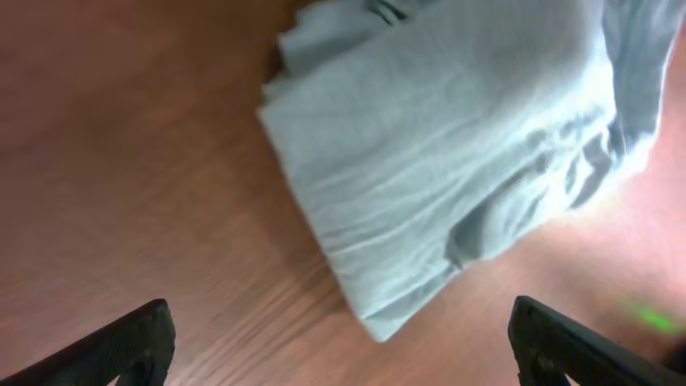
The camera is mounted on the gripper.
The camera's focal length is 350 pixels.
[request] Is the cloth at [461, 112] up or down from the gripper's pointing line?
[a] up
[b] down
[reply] a
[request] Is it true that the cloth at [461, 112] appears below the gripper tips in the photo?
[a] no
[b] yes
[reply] a
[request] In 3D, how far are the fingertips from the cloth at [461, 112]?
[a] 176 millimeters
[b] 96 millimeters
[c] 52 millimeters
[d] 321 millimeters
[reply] b
